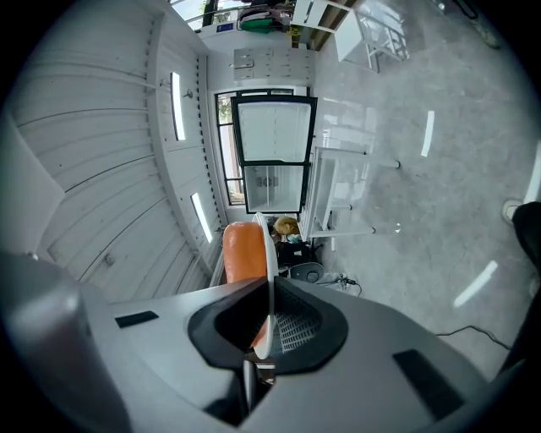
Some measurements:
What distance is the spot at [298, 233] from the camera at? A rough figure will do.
233 centimeters
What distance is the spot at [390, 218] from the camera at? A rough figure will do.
94 centimeters
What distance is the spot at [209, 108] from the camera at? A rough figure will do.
273 centimeters
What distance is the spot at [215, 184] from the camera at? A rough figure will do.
380 centimeters
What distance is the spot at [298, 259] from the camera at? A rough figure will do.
266 centimeters
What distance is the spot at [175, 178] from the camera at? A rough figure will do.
211 centimeters
